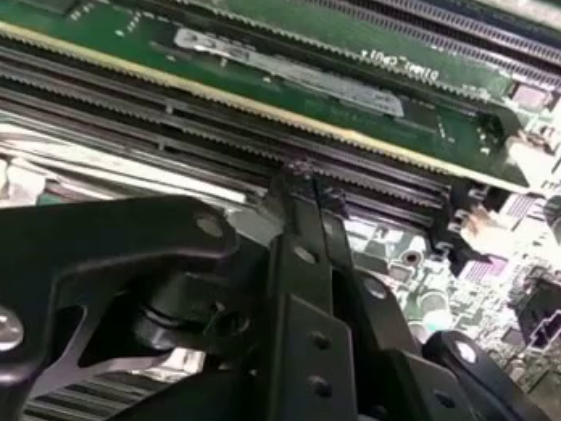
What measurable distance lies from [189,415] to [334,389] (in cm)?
1.9

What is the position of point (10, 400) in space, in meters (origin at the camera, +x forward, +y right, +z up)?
(0.068, -0.030, -0.021)

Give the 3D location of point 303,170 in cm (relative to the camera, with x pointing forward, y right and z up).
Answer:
(15.7, 0.6, 1.0)

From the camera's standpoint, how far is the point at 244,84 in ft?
0.397

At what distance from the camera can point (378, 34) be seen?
0.142 metres

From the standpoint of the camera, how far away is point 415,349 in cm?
11.0

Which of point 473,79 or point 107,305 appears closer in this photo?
point 107,305

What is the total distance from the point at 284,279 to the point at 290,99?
0.121 feet

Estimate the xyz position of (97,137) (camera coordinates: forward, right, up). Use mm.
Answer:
(157, -45, 18)

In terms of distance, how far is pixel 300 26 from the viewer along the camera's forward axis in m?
0.142

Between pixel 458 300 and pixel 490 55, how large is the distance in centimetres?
7.6

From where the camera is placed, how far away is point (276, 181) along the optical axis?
0.149 m

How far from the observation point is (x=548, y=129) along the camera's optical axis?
0.152 meters

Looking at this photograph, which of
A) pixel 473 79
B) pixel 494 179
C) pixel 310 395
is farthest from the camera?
pixel 473 79

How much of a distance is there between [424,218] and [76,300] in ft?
0.327

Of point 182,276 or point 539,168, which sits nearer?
point 182,276

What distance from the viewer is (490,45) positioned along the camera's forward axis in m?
0.134

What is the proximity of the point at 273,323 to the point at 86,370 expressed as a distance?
1.19 inches

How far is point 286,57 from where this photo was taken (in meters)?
0.136

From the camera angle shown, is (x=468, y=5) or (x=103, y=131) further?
(x=103, y=131)

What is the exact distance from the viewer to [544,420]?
10.6 centimetres

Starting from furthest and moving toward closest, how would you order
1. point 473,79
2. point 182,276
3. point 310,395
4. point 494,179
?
point 473,79 → point 494,179 → point 182,276 → point 310,395

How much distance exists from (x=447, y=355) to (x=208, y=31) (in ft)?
0.266
